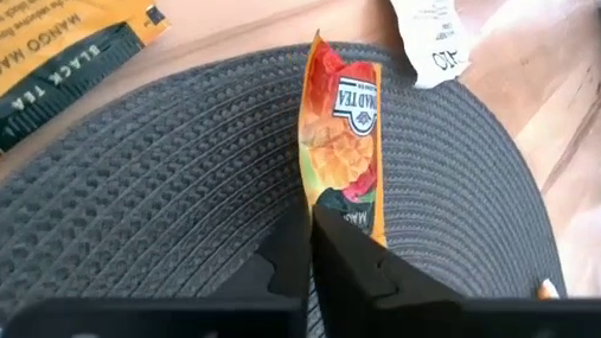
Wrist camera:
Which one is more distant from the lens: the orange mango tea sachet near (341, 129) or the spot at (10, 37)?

The orange mango tea sachet near (341, 129)

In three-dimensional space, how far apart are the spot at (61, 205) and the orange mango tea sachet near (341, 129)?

8.1 centimetres

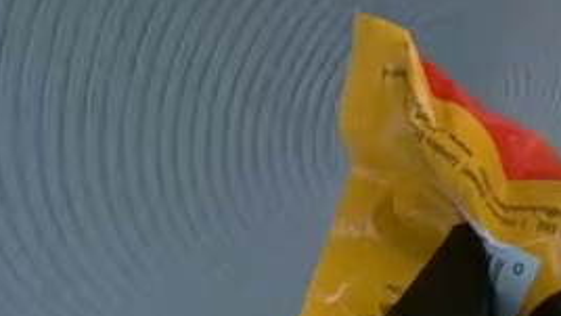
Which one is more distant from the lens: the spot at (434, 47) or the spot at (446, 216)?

The spot at (434, 47)

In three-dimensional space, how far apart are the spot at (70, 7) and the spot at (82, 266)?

9.1 centimetres

